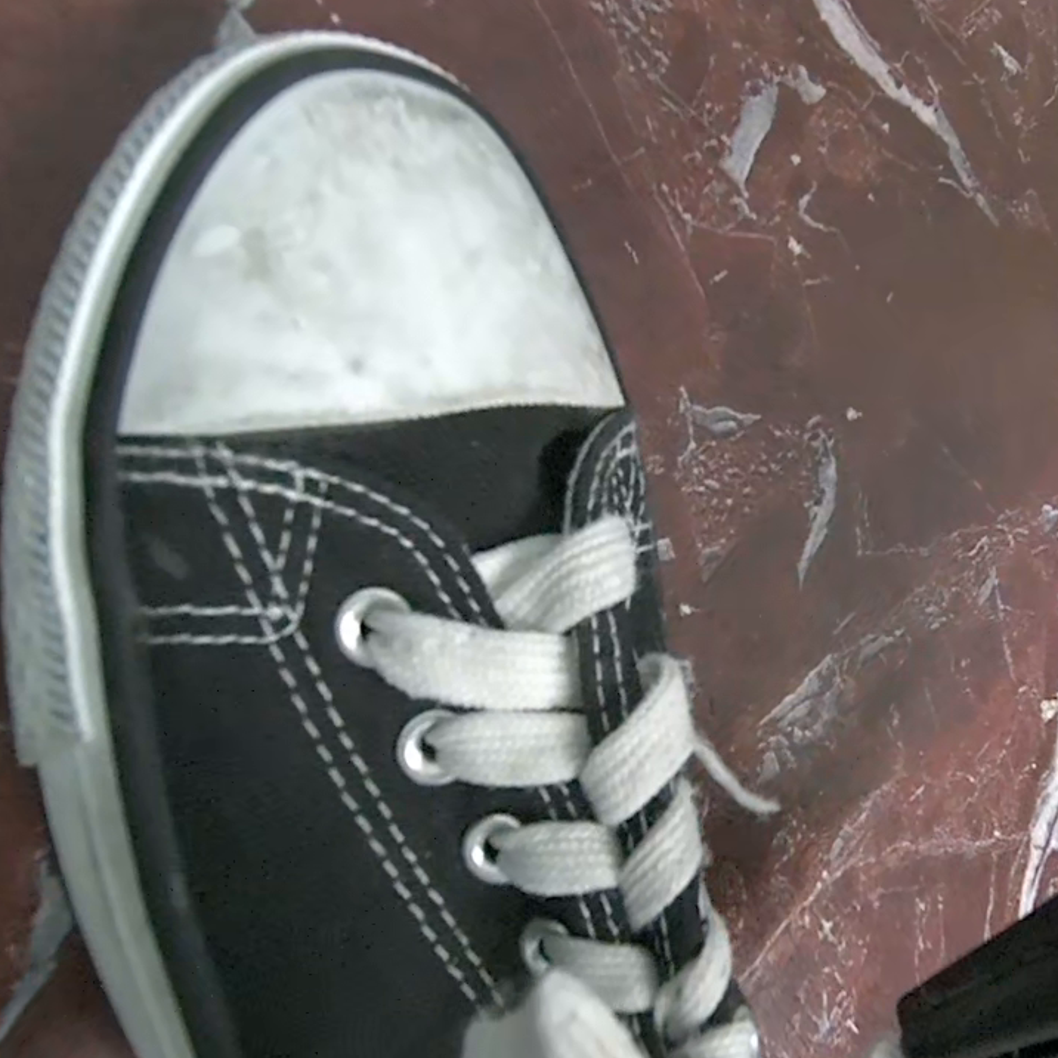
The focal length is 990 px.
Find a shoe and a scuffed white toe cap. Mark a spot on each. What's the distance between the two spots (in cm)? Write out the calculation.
Shoe: at (346, 683), depth ≈ 12.6 cm
Scuffed white toe cap: at (365, 282), depth ≈ 12.5 cm
Gap in the image plane ≈ 4.7 cm
Depth gap = 12.6 - 12.5 = 0.1 cm
Total distance = √(gap in the image plane² + depth gap²) = √(4.7² + 0.1²) = 4.7 cm
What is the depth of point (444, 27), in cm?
18.7
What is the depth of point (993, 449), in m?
0.283
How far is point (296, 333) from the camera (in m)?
0.121
